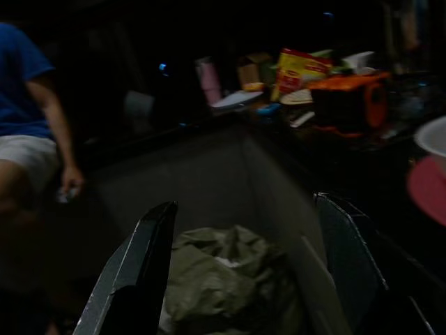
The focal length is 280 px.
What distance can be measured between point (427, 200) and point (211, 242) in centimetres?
70.5

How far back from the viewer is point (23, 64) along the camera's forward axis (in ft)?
2.957

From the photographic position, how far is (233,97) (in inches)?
42.60

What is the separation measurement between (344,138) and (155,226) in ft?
1.401

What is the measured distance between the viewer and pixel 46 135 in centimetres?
93.4

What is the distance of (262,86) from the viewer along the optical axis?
1.019 metres

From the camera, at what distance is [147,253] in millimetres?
74

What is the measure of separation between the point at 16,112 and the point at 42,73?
0.154m

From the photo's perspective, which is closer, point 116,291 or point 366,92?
point 116,291

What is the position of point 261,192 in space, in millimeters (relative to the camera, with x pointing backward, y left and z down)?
(-1050, -147, 114)

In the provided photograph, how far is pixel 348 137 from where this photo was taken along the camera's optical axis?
44.7 cm

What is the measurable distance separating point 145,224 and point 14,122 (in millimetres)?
1040

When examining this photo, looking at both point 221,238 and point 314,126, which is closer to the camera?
point 314,126

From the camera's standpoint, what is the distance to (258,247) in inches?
32.53

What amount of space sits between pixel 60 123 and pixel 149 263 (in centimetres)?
102.6

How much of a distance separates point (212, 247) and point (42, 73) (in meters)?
0.794

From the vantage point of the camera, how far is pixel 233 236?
867 mm

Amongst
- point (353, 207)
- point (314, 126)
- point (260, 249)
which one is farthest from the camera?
point (260, 249)

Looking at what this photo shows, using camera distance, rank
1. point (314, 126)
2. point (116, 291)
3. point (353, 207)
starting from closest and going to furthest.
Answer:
point (116, 291), point (353, 207), point (314, 126)

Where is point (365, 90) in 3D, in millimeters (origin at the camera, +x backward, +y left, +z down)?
(-422, -215, -107)

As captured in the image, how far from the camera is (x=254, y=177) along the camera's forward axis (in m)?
1.131

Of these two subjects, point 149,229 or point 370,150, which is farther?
point 370,150

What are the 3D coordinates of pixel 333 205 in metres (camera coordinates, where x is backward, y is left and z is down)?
(-0.097, -0.038, 0.015)
